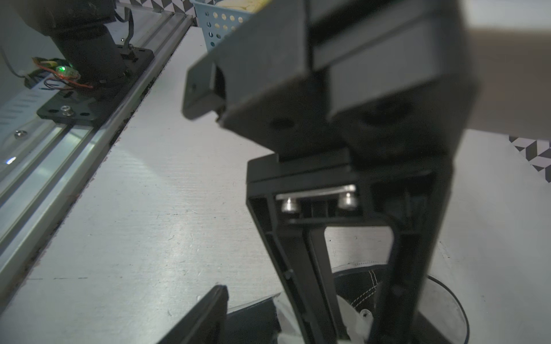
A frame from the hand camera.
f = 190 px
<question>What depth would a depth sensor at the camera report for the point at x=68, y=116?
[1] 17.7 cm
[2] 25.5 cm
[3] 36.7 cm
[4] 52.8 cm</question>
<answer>2</answer>
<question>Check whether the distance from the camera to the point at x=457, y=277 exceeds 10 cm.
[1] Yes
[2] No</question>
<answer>1</answer>
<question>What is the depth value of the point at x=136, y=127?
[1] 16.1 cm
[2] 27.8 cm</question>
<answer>2</answer>
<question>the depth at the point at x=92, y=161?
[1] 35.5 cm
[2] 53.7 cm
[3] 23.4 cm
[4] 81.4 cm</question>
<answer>3</answer>
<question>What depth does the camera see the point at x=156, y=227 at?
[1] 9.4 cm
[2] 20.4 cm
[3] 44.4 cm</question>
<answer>2</answer>
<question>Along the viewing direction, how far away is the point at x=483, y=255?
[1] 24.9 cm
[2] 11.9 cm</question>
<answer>1</answer>
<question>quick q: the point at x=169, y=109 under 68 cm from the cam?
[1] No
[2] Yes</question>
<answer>2</answer>
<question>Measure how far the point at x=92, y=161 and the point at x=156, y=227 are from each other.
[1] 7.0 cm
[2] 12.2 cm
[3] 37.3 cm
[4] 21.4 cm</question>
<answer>2</answer>
